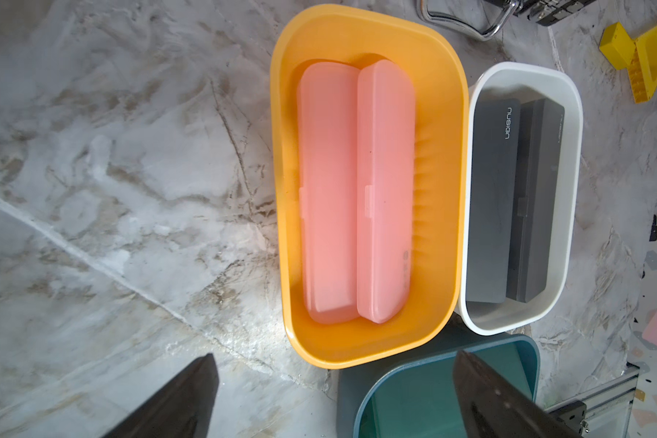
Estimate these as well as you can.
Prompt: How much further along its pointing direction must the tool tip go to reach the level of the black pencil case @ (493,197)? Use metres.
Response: 0.177 metres

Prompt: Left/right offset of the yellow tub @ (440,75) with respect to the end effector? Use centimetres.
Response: right 9.1 centimetres

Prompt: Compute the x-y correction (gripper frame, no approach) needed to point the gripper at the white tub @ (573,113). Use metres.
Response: right 0.257 metres and up 0.072 metres

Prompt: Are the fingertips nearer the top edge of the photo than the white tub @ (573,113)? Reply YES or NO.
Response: NO

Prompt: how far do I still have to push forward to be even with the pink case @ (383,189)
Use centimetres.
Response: 14.8 centimetres

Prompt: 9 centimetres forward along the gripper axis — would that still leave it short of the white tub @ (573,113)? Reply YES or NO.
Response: YES

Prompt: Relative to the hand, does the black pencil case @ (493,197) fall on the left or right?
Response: right

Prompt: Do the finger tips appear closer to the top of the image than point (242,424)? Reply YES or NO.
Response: YES

